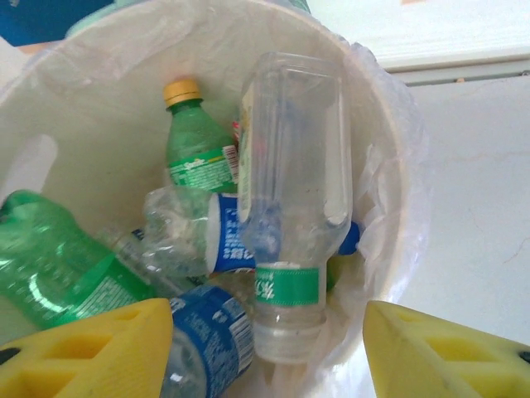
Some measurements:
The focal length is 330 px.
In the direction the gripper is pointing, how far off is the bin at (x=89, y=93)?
18.3 cm
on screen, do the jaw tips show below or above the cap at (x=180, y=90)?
below
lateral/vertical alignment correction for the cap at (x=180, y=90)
left 7.1 cm; up 3.2 cm
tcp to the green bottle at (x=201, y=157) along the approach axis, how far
16.9 cm
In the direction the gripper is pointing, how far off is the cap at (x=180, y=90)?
20.8 cm
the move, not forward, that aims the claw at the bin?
left 13.5 cm; up 3.4 cm
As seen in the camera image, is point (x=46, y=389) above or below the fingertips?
below
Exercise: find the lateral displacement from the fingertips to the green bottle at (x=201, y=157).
left 5.1 cm
